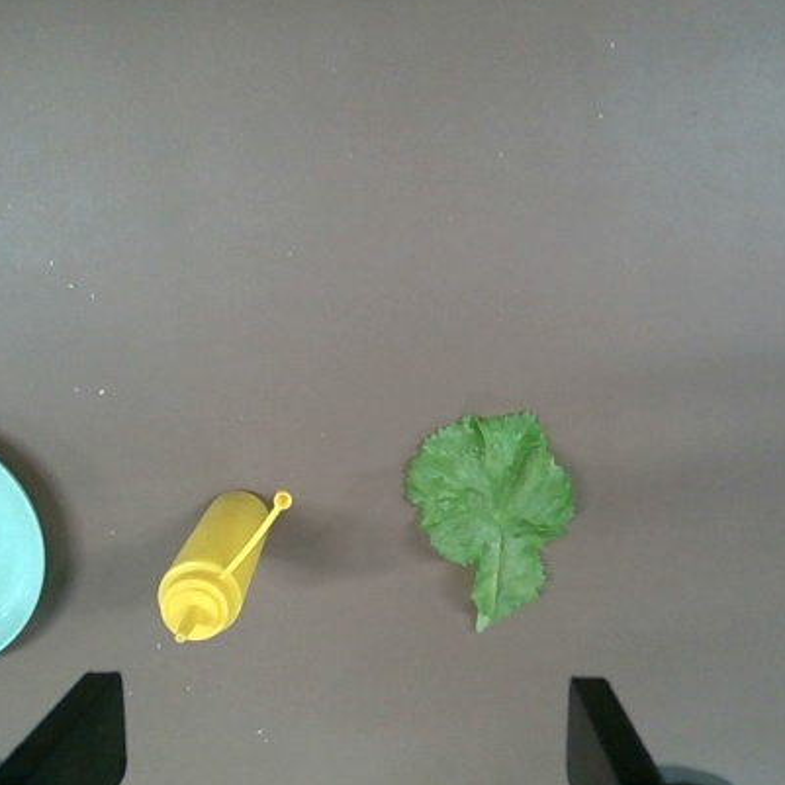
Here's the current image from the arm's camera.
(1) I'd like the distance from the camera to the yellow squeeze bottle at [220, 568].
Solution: It's about 43.1 centimeters away.
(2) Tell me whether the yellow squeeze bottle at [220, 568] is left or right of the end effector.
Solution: Left, I think.
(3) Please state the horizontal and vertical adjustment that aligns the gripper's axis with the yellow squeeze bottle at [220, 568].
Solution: Move the gripper 9.1 centimeters left and 5.7 centimeters down.
